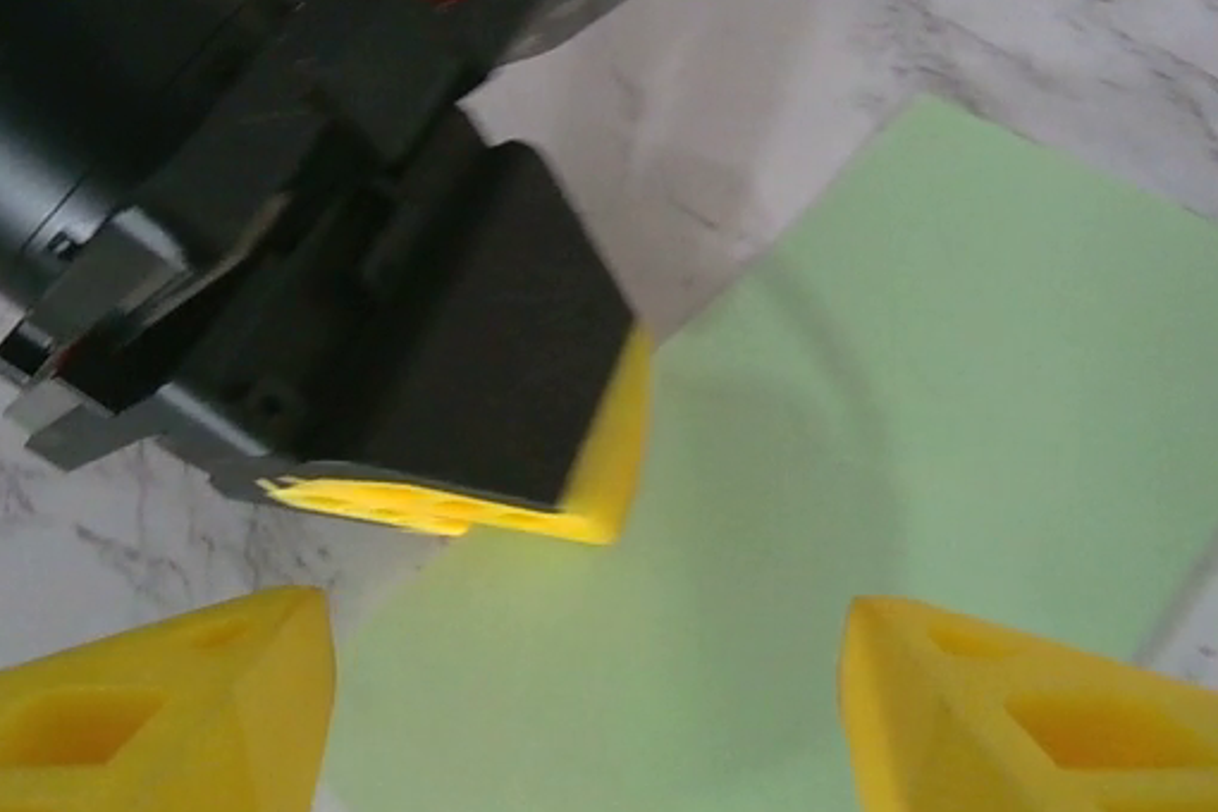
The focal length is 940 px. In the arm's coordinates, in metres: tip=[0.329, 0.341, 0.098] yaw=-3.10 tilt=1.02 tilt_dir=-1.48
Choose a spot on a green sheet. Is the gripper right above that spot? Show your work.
Green sheet: pixel (999, 388)
Where the gripper would land: (623, 751)
Error right in the picture ≈ 0.078 m
Error up in the picture ≈ 0.066 m
Picture right, in the arm's axes = (cos(yaw), sin(yaw)) = (cos(-3.10), sin(-3.10)) = (-0.999, -0.042)
Picture up, in the arm's axes = (-sin(yaw), cos(yaw)) = (0.042, -0.999)
Move = error right × picture right + error up × picture up = 0.078 × (-0.999, -0.042) + 0.066 × (0.042, -0.999) = (-0.075, -0.069) m
New position = tip + move = (0.329, 0.341) + (-0.075, -0.069) = (0.254, 0.272) m
Distance to move = √((-0.075)² + (-0.069)²) = 0.102 m
Lined up (within 0.02 m)? 0.102 ≥ 0.02, so no
